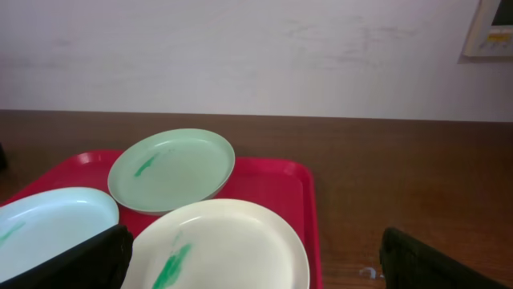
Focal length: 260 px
(1) Would the blue plate located at x=48, y=229 be cut away before the middle if you cropped the photo bit by bit from its left side?
Solution: yes
(2) Suppose the mint plate located at x=171, y=170 and a cup placed at the exact middle of the image trade positions. Which way does the cup travel, left or right?
Solution: left
